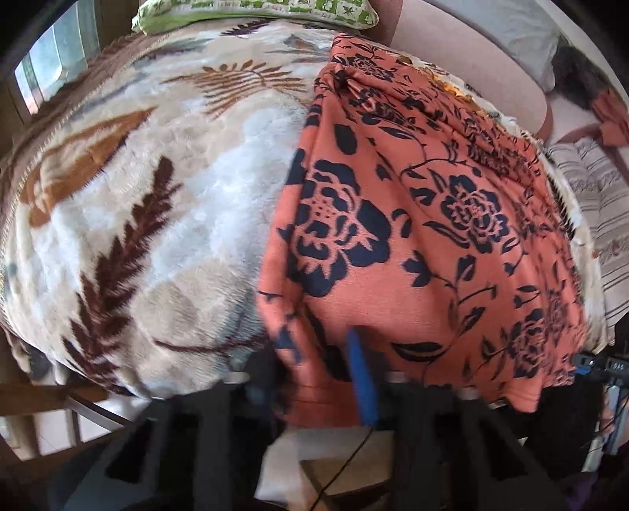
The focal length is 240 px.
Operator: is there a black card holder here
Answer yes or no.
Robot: No
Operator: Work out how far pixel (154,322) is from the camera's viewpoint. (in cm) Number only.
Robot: 10.3
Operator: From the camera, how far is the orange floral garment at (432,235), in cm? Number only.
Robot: 14.0
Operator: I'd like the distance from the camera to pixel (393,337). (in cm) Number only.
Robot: 11.6
